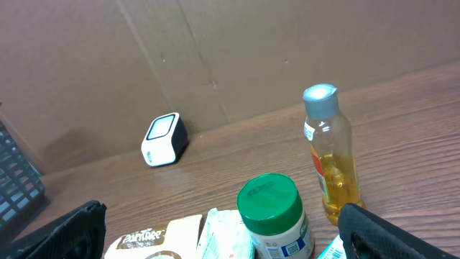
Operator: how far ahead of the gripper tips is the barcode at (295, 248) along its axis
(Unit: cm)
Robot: 9.0 cm
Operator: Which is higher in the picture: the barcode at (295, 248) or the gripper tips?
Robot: the gripper tips
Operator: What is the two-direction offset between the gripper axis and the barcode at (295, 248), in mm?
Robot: 67 mm to the right / 135 mm down
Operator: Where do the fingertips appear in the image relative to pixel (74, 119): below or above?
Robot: below
